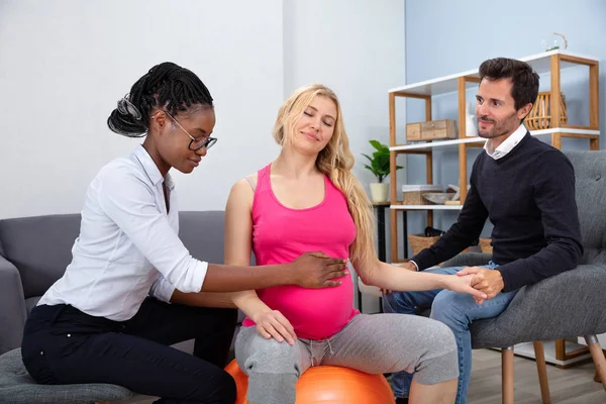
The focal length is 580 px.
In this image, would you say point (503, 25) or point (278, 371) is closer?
point (278, 371)

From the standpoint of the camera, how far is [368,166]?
4137 millimetres

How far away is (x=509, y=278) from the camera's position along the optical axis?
66.0 inches

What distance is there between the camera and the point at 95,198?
1442 mm

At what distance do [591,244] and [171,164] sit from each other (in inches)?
58.2

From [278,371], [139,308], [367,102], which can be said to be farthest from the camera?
[367,102]

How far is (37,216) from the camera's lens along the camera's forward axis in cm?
266

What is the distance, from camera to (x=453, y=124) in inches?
142

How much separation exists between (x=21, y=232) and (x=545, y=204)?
215cm

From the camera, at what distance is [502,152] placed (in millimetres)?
1960

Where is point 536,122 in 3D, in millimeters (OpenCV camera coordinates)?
(1217, -413, 2998)

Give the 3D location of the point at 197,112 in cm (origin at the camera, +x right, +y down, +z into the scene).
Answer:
(-27, -23, 149)

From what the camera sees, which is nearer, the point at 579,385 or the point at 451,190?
the point at 579,385

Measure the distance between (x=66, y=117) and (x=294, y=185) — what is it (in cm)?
180

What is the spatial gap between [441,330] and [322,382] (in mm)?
332

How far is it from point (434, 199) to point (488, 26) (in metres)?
1.18

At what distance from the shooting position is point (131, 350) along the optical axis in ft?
4.46

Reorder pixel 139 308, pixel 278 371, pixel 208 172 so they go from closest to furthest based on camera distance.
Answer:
pixel 278 371 → pixel 139 308 → pixel 208 172

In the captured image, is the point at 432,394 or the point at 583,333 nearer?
the point at 432,394

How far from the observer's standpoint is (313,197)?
166 centimetres

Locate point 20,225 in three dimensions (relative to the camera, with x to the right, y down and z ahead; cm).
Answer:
(-127, 11, 258)

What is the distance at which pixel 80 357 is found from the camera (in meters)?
1.34

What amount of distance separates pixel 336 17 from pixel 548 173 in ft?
8.75
